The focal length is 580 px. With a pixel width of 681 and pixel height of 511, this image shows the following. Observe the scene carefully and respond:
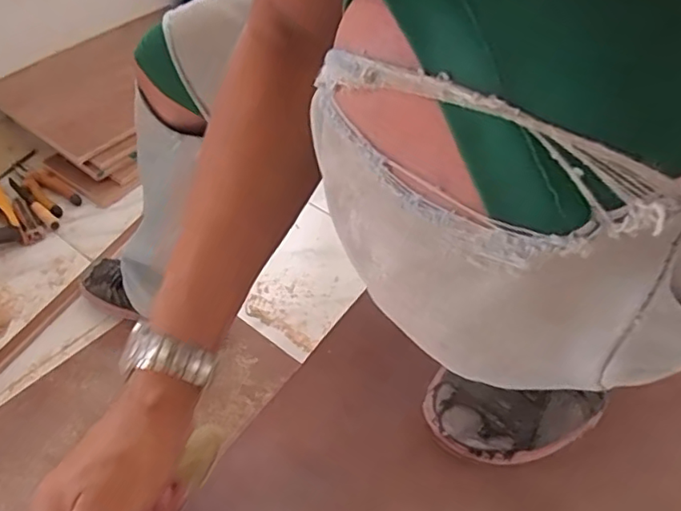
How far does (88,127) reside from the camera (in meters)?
1.183

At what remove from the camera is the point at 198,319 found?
13.71 inches

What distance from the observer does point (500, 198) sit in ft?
0.547

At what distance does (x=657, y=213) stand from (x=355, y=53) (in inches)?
3.57

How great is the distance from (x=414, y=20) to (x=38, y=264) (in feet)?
3.427

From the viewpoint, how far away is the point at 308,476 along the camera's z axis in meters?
0.443

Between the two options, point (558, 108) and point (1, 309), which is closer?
point (558, 108)

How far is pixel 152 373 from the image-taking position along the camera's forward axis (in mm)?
328

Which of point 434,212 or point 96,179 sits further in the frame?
point 96,179

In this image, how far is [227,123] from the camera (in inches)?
14.33

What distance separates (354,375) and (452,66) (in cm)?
38.7

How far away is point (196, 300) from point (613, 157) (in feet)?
0.815

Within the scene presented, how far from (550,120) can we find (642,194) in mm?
30

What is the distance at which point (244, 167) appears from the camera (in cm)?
36.5

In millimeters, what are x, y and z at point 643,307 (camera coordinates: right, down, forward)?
(83, 16, 181)

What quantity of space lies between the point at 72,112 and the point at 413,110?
1.213 m

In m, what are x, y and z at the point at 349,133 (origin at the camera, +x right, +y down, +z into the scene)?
(0.001, -0.037, 0.193)

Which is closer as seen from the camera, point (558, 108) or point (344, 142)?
point (558, 108)

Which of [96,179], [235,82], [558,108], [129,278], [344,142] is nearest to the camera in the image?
[558,108]

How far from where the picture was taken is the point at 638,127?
0.535 ft

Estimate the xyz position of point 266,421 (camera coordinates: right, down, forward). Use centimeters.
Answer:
(-6.4, 14.0, 47.3)

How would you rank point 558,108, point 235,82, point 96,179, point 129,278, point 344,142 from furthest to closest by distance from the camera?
1. point 96,179
2. point 129,278
3. point 235,82
4. point 344,142
5. point 558,108

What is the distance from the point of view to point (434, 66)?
16.8cm
